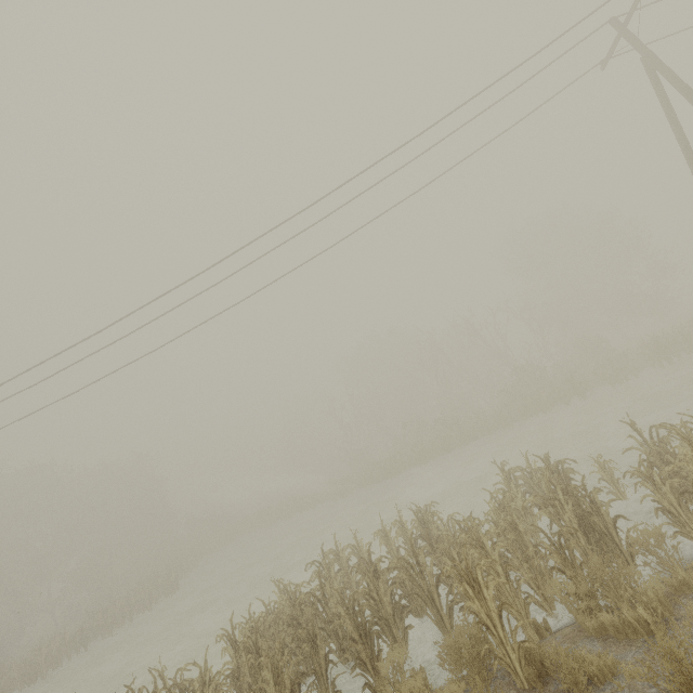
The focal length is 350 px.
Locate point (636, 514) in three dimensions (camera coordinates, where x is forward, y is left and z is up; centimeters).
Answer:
(779, -651, -379)

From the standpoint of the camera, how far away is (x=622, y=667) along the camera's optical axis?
13.7 feet

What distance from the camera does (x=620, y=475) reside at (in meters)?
10.1

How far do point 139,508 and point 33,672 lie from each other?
2409 centimetres

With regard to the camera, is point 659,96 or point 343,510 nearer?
point 659,96

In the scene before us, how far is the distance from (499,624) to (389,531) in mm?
6013

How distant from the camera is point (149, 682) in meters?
12.6

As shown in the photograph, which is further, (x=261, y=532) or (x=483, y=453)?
(x=261, y=532)

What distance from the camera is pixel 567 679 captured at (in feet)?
13.5

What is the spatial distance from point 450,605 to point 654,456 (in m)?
5.30

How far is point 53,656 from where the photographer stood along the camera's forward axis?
20.2 meters

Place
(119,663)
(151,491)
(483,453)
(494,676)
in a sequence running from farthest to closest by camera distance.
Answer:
(151,491) → (483,453) → (119,663) → (494,676)

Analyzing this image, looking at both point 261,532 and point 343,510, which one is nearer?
point 343,510

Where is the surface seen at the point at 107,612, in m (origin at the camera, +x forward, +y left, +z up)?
(22.22, 15.31, -17.05)

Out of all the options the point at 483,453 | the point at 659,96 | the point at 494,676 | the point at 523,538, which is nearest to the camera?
the point at 494,676

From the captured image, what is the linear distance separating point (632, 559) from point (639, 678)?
265 cm

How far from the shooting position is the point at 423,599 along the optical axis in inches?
270

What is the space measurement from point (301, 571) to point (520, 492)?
1204 centimetres
